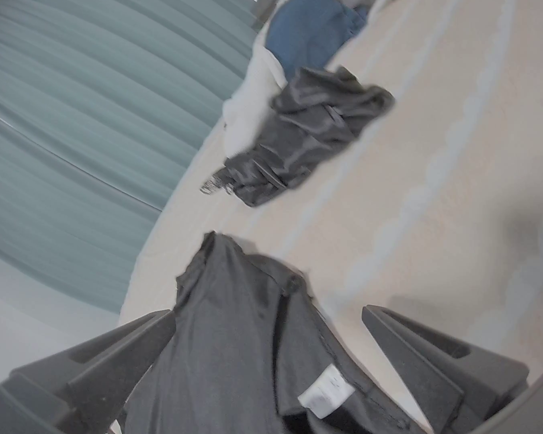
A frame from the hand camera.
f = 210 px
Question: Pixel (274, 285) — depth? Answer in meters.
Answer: Somewhere near 0.172 meters.

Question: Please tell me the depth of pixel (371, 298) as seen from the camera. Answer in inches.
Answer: 4.6 inches from the camera.

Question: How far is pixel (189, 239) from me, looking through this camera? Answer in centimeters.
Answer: Depth: 47.3 centimeters.

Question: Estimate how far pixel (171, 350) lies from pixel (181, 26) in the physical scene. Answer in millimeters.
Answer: Roughly 1707 millimeters in a straight line.

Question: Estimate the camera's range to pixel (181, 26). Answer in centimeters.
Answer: I'd estimate 99.8 centimeters.

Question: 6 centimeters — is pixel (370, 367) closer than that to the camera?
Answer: no

